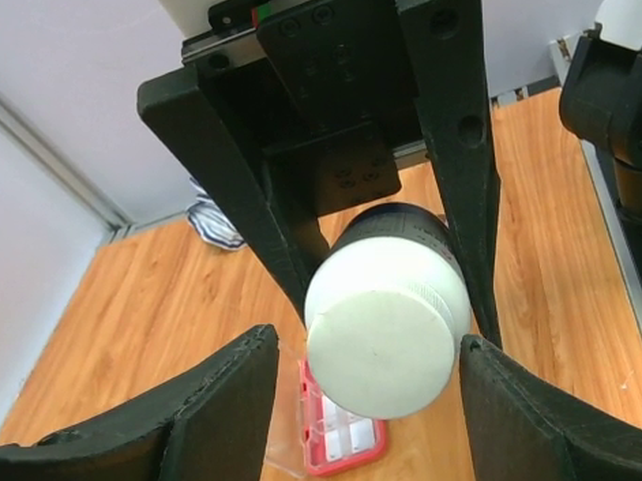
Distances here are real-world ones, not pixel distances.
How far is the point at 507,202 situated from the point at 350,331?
403 mm

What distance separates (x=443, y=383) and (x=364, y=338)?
0.02 m

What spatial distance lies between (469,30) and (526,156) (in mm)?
421

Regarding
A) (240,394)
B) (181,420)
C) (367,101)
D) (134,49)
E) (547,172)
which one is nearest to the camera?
(181,420)

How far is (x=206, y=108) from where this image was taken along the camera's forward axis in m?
0.15

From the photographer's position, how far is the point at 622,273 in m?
0.39

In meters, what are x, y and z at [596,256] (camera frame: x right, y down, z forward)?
(0.219, 0.013, 0.407)

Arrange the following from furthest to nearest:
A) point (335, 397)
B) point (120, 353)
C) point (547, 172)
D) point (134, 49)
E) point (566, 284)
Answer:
point (134, 49), point (120, 353), point (547, 172), point (566, 284), point (335, 397)

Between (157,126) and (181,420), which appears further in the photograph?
(157,126)

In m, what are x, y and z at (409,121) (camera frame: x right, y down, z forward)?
(0.032, -0.043, 0.194)

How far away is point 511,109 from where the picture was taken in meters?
0.59

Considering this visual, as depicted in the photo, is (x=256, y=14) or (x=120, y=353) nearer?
(x=256, y=14)

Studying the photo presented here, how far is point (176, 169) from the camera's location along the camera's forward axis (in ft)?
2.83

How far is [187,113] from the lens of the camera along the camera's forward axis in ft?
0.51

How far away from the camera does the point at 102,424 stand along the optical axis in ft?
0.27

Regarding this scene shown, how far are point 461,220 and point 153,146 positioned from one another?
74.1cm

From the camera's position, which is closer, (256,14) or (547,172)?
(256,14)

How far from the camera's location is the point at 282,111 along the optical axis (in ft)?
0.61

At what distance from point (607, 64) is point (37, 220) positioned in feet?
2.59

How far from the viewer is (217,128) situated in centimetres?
16.0

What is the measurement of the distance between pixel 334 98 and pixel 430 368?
9.2 centimetres

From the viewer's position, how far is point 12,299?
0.76 meters

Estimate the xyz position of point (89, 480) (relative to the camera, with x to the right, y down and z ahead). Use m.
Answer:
(-0.023, 0.024, 0.053)
